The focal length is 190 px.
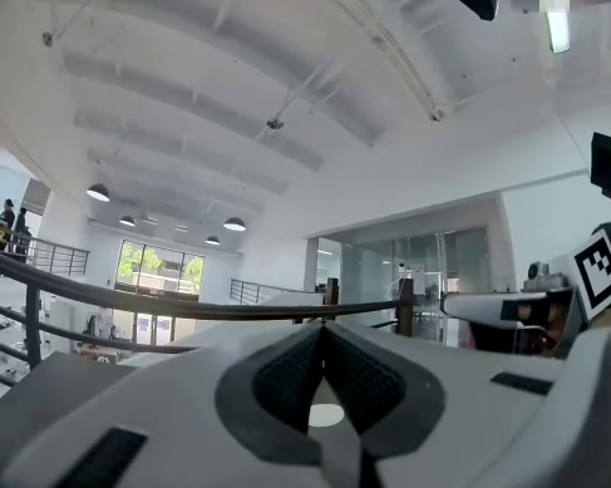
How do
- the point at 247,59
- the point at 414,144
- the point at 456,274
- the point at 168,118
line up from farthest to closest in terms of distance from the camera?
the point at 456,274
the point at 168,118
the point at 414,144
the point at 247,59

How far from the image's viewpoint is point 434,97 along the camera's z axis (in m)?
1.669

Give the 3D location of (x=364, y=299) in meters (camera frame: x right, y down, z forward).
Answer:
(1.623, 1.558, 5.038)

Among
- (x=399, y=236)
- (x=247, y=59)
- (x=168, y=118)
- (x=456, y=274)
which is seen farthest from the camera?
(x=399, y=236)

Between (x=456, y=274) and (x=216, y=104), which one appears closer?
(x=216, y=104)

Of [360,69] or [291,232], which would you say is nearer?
[360,69]

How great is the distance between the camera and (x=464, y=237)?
3233mm

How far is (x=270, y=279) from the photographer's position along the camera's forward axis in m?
5.372

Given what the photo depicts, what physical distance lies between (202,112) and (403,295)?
13.576 feet

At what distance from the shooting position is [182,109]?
237.9 centimetres

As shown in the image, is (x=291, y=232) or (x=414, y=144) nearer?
(x=414, y=144)

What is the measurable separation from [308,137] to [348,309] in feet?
10.258

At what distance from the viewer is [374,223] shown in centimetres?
281.7

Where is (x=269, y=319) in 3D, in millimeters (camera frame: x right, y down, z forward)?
(-212, 438, 1062)

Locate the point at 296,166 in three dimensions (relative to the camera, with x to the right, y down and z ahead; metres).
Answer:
(-0.217, -1.799, 4.146)

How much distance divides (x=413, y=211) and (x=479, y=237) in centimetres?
224.1

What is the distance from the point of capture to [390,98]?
203.0cm

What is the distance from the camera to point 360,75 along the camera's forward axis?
181.1cm

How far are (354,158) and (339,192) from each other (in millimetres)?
698

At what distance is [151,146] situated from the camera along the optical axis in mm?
3180

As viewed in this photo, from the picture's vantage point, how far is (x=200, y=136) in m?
3.261

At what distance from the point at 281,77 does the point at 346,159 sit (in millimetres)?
1923

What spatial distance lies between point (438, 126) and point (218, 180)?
16.318 ft
